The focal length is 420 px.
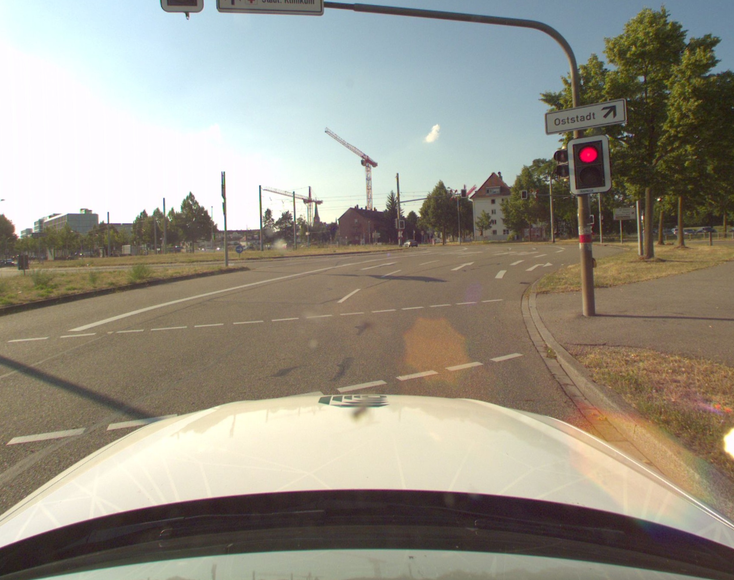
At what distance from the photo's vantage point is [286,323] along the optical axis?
302 inches

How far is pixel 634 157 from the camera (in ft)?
52.2

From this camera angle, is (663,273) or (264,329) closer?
(264,329)

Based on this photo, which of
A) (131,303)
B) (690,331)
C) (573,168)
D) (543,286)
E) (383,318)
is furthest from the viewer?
(573,168)

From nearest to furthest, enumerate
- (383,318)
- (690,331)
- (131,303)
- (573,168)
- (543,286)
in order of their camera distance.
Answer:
(690,331)
(383,318)
(131,303)
(543,286)
(573,168)

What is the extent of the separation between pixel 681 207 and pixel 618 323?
2320 cm

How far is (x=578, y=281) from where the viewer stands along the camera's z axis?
38.9ft

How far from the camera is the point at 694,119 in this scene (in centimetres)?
1329

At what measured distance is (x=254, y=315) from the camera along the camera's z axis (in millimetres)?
8678

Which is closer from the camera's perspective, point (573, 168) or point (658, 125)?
point (658, 125)

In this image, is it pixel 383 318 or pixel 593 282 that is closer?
pixel 383 318

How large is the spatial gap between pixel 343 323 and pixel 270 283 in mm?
7962

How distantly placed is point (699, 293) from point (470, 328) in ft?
18.9

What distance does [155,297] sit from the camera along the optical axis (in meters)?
11.4

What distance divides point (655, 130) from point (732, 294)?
1112 cm

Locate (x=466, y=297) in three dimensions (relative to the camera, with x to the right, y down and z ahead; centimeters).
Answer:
(243, 15, 1061)

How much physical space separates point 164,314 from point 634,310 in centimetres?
932

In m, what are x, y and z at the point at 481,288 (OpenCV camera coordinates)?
(3.27, -0.09, 12.27)

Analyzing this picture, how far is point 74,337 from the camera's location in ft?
22.0

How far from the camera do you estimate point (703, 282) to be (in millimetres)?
11032

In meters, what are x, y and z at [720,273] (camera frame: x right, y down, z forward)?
(10.14, -0.54, 12.55)

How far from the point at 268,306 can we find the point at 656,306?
788 centimetres

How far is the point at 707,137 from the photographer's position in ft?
53.0
